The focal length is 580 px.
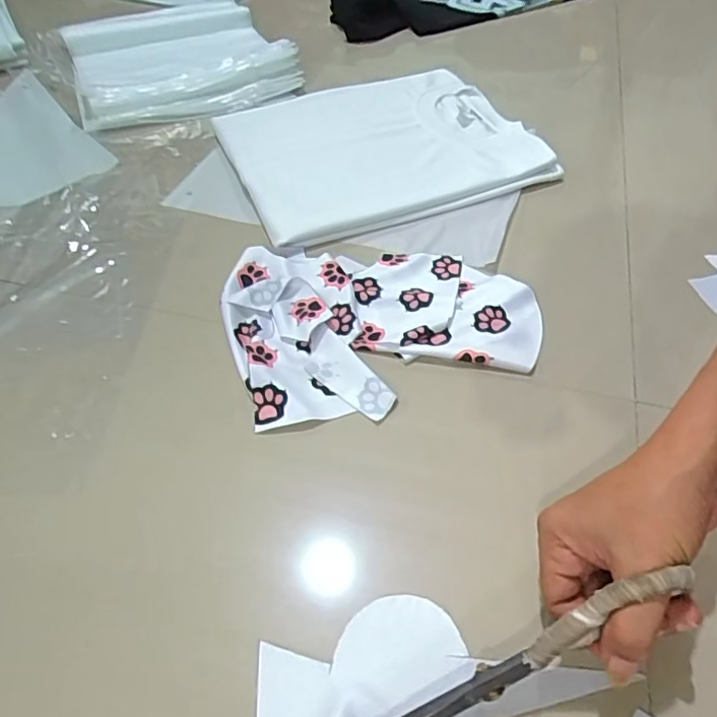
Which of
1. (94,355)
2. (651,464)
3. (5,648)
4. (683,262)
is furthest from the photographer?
(683,262)

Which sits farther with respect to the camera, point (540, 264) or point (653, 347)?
point (540, 264)

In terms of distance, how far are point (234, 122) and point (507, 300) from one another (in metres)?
0.453

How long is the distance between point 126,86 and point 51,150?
0.440ft

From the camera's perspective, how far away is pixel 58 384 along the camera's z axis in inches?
20.26

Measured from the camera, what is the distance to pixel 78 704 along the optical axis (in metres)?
0.456

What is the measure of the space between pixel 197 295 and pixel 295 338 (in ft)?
0.399

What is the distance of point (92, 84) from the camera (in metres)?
0.789

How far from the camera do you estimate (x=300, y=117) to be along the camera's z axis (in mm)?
762

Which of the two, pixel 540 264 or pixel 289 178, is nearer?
pixel 540 264

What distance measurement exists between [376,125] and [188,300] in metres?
0.358

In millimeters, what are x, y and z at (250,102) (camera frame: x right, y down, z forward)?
(-153, -365, 823)

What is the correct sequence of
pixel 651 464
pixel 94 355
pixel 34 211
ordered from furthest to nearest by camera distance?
1. pixel 34 211
2. pixel 94 355
3. pixel 651 464

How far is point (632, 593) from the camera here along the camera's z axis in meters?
0.299

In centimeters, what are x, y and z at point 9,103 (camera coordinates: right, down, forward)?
(-47.3, -34.8, 80.2)

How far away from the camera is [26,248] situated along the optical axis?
629mm

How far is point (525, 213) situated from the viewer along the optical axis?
66.0 cm

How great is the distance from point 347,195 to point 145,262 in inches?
8.90

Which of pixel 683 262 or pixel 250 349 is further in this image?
pixel 683 262

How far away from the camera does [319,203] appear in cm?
63.3

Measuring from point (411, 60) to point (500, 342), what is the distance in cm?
77.8

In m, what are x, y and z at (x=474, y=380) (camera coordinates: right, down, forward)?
(0.102, 0.019, 0.505)

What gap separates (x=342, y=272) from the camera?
579 mm
